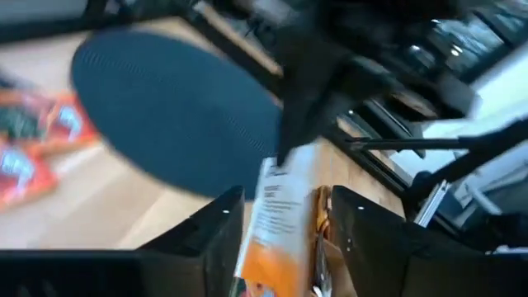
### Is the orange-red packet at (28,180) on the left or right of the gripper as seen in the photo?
It's left for the orange-red packet at (28,180).

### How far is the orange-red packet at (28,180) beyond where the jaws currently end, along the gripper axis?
Around 109 millimetres to go.

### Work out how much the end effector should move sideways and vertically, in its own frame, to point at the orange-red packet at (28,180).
Move the gripper 217 millimetres left and 46 millimetres down.

